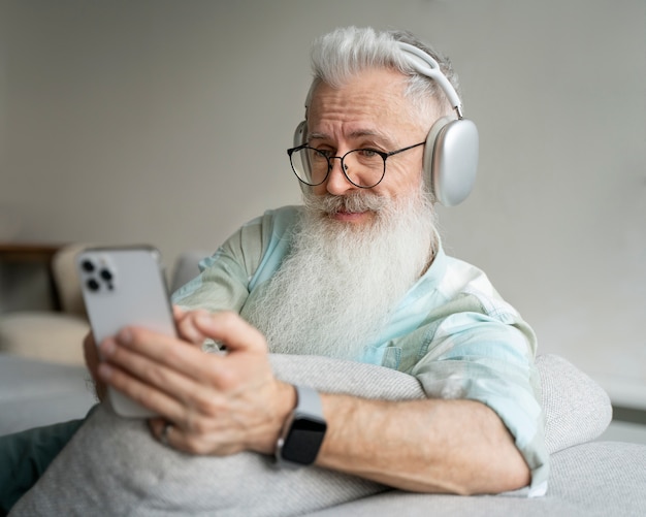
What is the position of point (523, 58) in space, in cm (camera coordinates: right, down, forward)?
(76, -76, 264)

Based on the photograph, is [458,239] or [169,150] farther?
[169,150]

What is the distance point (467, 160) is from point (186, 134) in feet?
8.60

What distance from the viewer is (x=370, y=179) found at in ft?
4.71

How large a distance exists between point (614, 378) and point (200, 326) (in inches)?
84.3

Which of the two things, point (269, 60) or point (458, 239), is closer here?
point (458, 239)

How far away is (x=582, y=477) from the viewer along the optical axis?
3.82ft

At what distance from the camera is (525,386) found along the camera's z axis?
1.07 m

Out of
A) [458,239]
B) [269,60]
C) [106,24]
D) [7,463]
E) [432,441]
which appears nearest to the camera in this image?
[432,441]

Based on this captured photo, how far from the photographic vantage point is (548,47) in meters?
2.60

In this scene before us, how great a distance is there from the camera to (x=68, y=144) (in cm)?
430

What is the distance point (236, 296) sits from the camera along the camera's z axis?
1.49m

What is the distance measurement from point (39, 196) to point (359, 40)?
3.58 meters

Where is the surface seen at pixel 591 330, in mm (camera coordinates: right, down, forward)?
(993, 267, 2566)

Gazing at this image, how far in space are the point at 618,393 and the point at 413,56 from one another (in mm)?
1629

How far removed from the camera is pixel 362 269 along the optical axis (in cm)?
144

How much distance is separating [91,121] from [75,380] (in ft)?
7.92

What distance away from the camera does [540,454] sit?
0.98 meters

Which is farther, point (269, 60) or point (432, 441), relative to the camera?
point (269, 60)

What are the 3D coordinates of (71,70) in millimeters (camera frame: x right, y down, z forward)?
(-1544, -1154, 4270)

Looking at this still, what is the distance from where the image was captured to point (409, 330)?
1.38 meters

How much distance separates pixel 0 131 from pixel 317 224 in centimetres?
383

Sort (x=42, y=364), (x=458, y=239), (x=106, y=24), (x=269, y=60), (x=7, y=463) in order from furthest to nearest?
(x=106, y=24) → (x=269, y=60) → (x=458, y=239) → (x=42, y=364) → (x=7, y=463)
